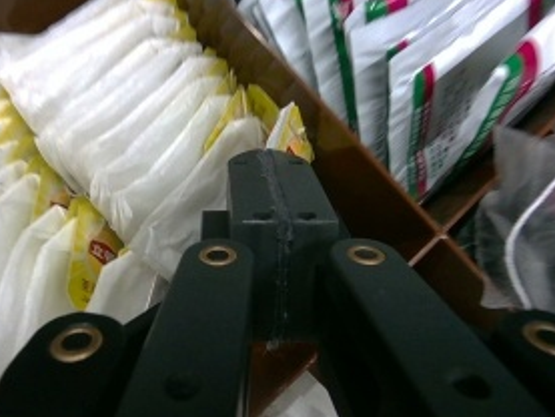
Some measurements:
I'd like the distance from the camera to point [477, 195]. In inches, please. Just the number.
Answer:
4.8
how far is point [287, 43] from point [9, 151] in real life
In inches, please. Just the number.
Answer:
3.4
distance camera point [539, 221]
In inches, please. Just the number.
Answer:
4.2
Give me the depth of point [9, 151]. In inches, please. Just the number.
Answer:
4.6
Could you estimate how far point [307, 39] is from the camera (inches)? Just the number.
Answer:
5.1
